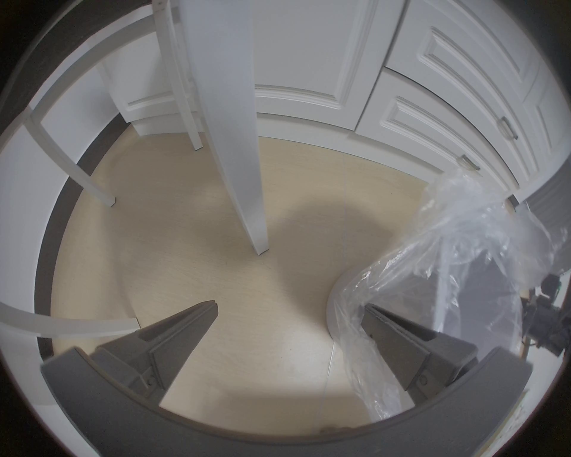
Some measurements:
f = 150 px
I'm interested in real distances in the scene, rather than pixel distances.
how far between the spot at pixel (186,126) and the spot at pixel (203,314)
It's about 0.449 metres.
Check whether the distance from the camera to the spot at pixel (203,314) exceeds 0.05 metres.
Yes
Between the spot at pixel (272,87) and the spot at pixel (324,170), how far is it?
roughly 0.247 metres
